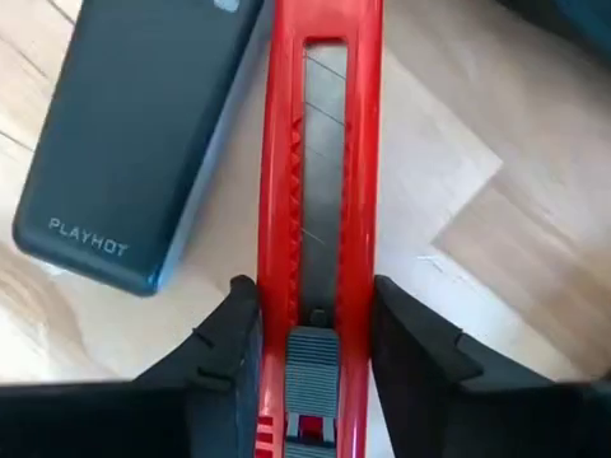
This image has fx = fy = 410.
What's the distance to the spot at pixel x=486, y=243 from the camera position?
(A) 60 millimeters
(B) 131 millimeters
B
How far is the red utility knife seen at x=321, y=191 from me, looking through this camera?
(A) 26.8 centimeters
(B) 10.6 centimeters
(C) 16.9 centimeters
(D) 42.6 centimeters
B
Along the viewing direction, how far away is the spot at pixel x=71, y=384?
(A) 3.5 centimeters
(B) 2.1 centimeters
A
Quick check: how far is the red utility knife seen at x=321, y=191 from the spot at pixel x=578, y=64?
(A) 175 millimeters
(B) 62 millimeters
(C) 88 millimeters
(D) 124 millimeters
C
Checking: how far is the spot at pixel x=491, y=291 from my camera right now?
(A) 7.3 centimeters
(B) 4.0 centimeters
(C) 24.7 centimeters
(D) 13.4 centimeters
D
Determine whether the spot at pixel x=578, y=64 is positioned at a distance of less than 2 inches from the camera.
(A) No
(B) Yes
A
